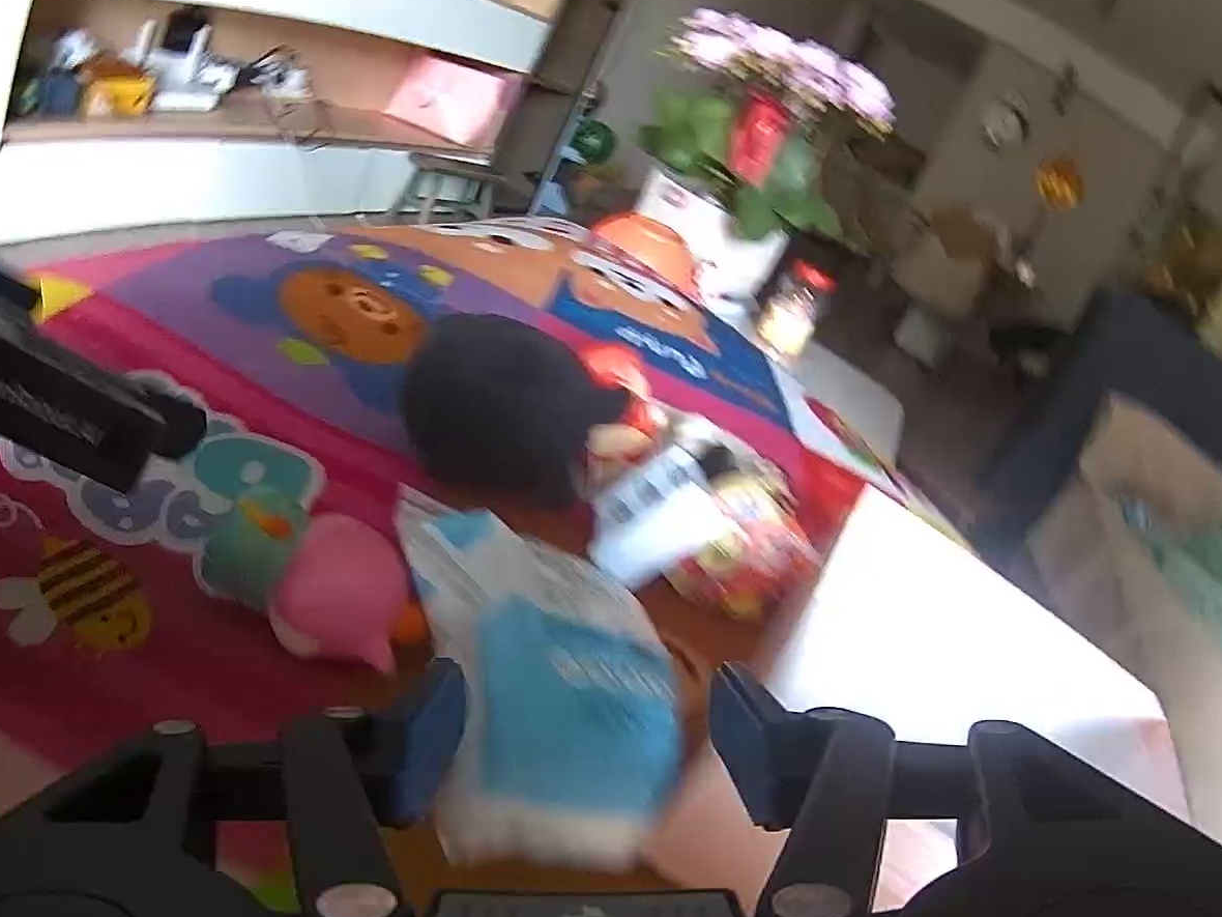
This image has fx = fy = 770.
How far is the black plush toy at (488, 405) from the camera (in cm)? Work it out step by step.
True size ~ 8.1 cm
Opposite edges: (411, 360), (580, 458)
Size in pixels = sqrt((580 - 411)**2 + (458 - 360)**2) = 195 px
Depth = focal length * true size / size in pixels = 770 * 8.1 / 195 = 32.0 cm
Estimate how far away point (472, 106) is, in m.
2.28
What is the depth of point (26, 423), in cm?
13.3
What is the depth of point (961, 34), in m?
4.54
